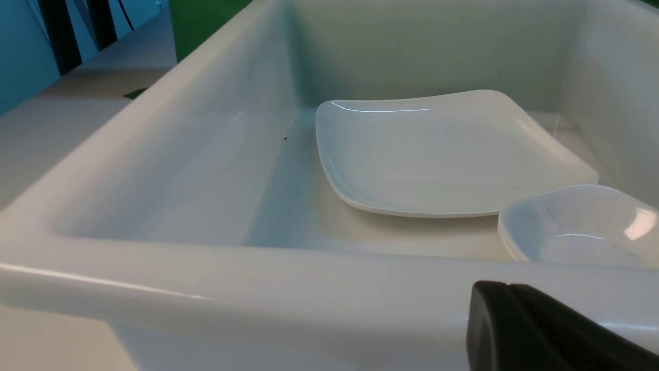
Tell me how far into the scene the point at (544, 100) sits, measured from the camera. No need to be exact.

Around 57 centimetres.

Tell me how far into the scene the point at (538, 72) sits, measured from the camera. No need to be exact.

Around 56 centimetres.

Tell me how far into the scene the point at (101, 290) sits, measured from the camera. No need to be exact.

Around 15 centimetres.

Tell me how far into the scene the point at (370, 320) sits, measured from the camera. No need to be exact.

Around 13 centimetres.

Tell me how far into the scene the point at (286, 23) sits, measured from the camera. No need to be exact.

Around 54 centimetres.

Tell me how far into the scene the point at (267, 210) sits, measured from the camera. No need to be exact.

Around 41 centimetres.

